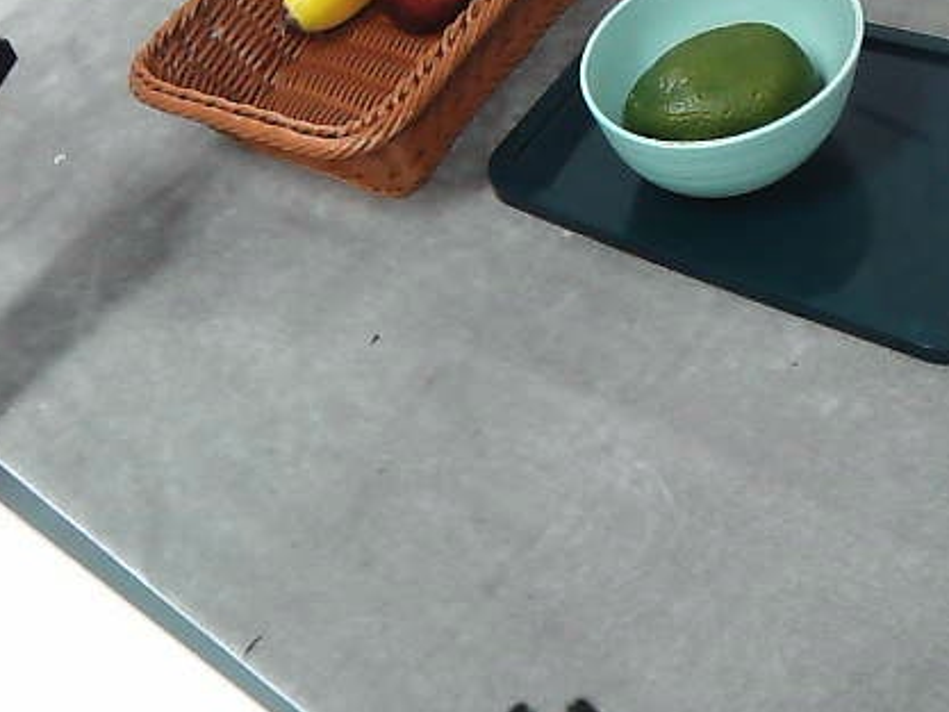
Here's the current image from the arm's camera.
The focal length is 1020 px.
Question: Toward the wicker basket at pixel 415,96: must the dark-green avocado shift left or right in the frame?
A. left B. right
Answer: A

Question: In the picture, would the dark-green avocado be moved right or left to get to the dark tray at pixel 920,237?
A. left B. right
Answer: B

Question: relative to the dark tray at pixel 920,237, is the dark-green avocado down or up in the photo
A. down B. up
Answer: B

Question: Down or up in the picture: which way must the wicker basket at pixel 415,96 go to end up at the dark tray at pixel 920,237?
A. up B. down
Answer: B

